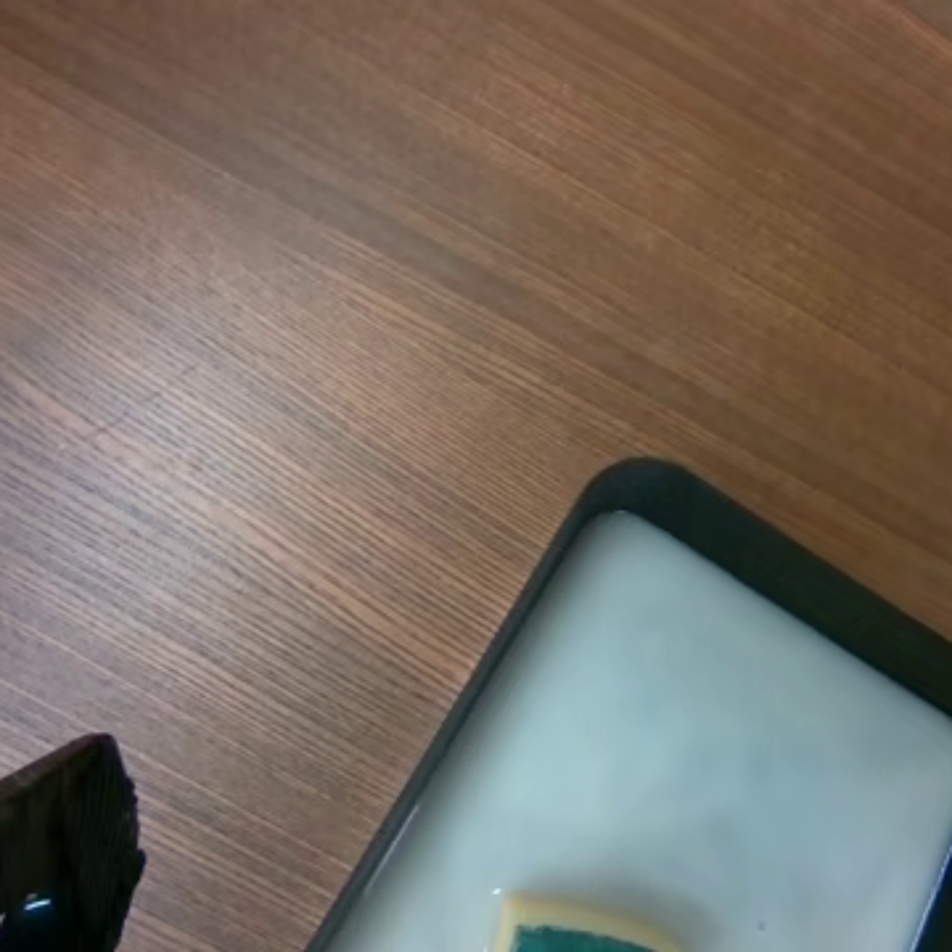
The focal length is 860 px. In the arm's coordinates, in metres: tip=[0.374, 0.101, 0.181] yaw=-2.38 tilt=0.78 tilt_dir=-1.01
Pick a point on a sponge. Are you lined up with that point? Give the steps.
Sponge: pixel (538, 913)
Spot straight below the gripper: (445, 756)
Offset right in the image ≈ 0.029 m
Offset up in the image ≈ -0.046 m
Image right, in the arm's axes = (cos(yaw), sin(yaw)) = (cos(-2.38), sin(-2.38)) = (-0.724, -0.690)
Image up, in the arm's axes = (-sin(yaw), cos(yaw)) = (0.690, -0.724)
Move = offset right × image right + offset up × image up = 0.029 × (-0.724, -0.690) + (-0.046) × (0.690, -0.724) = (-0.053, 0.013) m
New position = tip + move = (0.374, 0.101) + (-0.053, 0.013) = (0.321, 0.114) m
Distance to move = √((-0.053)² + 0.013²) = 0.055 m
Lined up (within 0.02 m)? 0.055 ≥ 0.02, so no
